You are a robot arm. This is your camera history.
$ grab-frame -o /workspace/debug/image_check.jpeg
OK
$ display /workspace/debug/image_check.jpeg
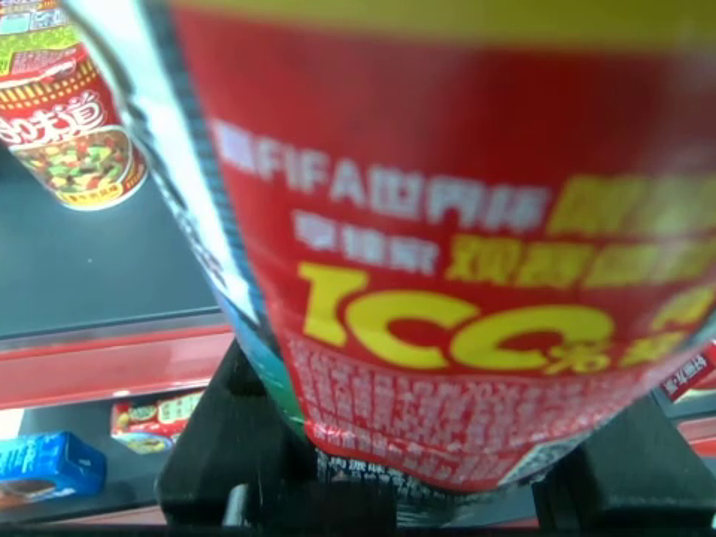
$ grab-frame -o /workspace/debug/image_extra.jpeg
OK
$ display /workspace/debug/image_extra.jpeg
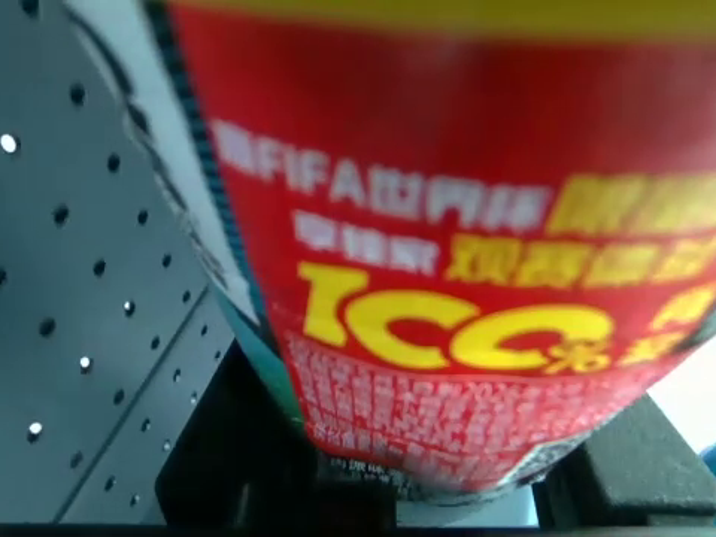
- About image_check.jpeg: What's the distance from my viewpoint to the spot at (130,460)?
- 24.5 inches
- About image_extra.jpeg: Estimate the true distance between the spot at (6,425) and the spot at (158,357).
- 2.5 inches
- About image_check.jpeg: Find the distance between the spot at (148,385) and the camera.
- 11.8 inches
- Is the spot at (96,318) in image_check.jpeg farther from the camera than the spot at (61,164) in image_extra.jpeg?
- yep
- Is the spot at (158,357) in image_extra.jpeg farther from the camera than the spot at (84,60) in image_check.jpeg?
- nope
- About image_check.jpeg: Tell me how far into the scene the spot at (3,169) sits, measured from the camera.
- 14.3 inches
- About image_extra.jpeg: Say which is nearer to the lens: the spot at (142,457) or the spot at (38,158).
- the spot at (38,158)
